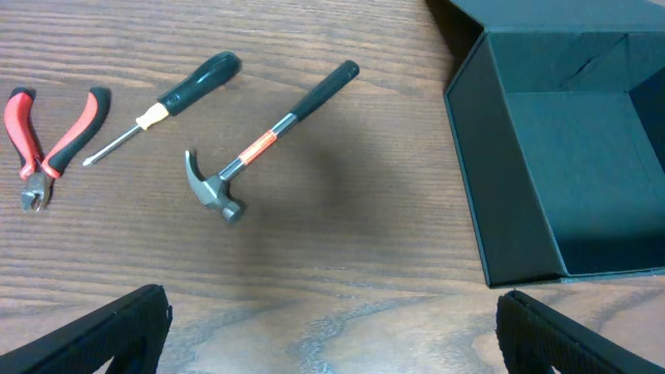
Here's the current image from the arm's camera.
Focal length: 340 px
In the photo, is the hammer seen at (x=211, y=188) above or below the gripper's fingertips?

above

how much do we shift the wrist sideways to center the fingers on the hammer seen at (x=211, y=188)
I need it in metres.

0.093 to the left

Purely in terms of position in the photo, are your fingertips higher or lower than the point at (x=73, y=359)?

higher

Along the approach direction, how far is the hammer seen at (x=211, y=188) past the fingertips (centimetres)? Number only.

15.7

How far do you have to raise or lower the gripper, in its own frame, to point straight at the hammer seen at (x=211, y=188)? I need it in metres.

0.040 down

